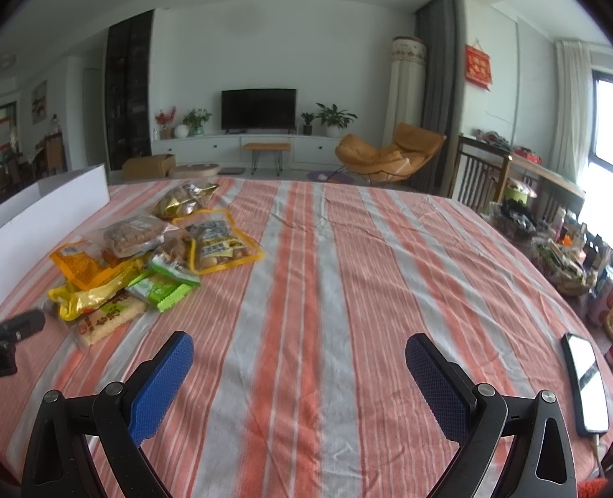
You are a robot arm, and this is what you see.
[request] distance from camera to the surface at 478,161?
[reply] approx. 168 centimeters
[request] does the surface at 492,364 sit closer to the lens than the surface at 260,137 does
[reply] yep
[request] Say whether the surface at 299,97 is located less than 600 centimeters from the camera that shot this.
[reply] yep
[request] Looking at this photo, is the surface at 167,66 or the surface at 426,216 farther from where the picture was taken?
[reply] the surface at 167,66
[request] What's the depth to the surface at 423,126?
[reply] approx. 223 centimeters
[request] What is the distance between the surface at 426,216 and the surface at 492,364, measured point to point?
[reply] approx. 37 centimeters
